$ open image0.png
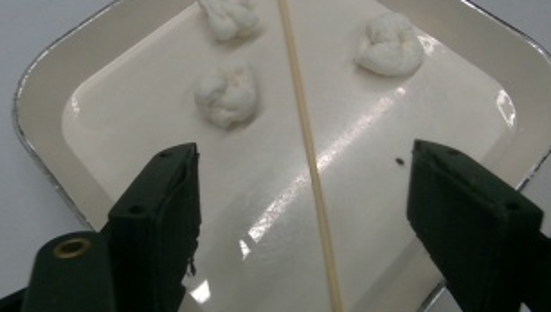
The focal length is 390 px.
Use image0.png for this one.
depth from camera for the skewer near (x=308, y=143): 14.2 cm.
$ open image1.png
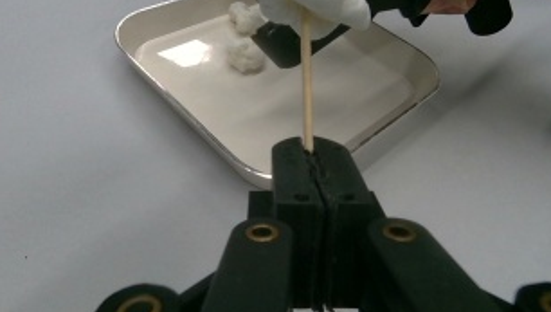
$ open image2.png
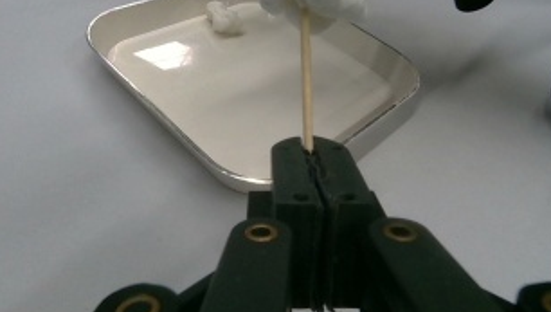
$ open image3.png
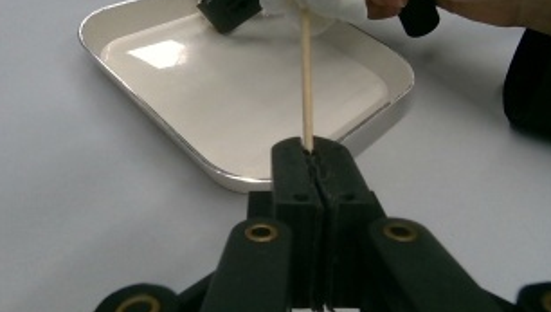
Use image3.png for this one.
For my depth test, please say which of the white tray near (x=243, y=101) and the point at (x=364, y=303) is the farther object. The white tray near (x=243, y=101).
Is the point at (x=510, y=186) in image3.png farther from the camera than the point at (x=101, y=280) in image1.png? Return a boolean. True
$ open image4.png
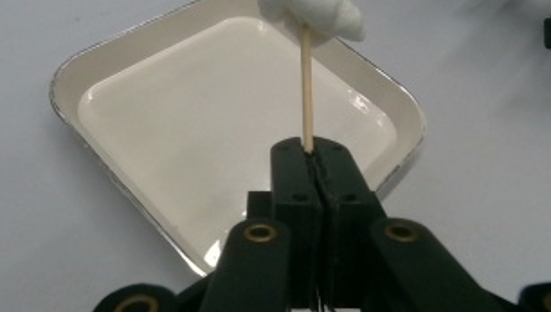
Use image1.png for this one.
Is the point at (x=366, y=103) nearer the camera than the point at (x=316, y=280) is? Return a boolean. False
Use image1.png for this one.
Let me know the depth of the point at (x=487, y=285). 16.7 cm.
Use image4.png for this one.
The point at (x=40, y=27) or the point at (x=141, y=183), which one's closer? The point at (x=141, y=183).
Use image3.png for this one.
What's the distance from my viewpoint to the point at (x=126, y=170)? 17.1 cm.
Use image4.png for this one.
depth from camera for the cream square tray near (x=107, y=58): 20.2 cm.
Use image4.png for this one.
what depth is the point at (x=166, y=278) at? 15.9 cm.
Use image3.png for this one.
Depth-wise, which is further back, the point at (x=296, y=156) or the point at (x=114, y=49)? The point at (x=114, y=49).
